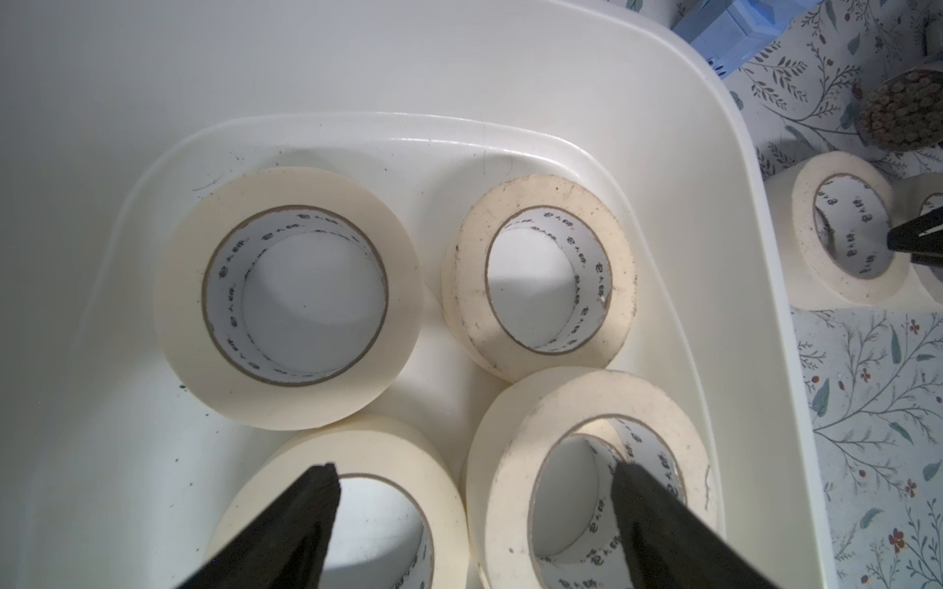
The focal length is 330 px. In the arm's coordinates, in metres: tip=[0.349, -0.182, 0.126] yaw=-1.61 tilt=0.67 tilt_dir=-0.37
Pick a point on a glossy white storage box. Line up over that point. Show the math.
Glossy white storage box: pixel (715, 215)
Going straight down, the gripper lands at: (424, 412)
Error right in the image ≈ 0.147 m
Error up in the image ≈ 0.104 m
Image right, in the arm's axes = (cos(yaw), sin(yaw)) = (cos(-1.61), sin(-1.61)) = (-0.039, -0.999)
Image up, in the arm's axes = (-sin(yaw), cos(yaw)) = (0.999, -0.039)
Move = error right * image right + error up * image up = 0.147 * (-0.039, -0.999) + 0.104 * (0.999, -0.039) = (0.098, -0.151) m
Goal = tip + move = (0.349, -0.182) + (0.098, -0.151) = (0.447, -0.333) m
Length of the move = sqrt(0.098^2 + (-0.151)^2) = 0.180 m
Lined up before moving (within 0.02 m)? 0.180 >= 0.02, so no
